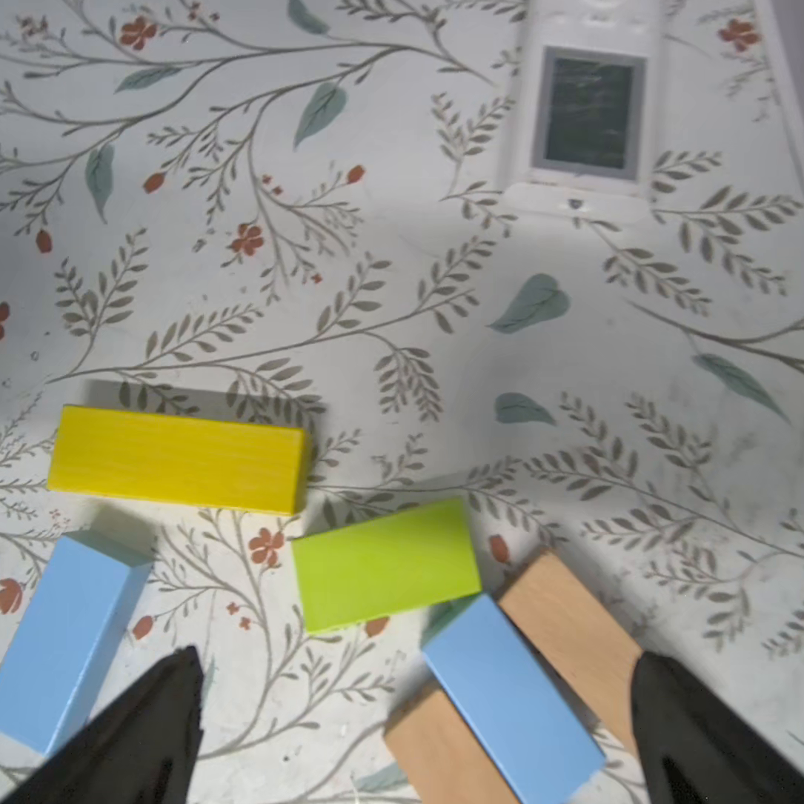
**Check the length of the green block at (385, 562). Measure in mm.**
around 60 millimetres

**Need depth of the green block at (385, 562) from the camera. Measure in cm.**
around 16.9 centimetres

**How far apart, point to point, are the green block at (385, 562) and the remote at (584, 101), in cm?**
around 17.5 centimetres

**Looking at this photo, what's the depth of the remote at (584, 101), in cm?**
around 19.0 centimetres

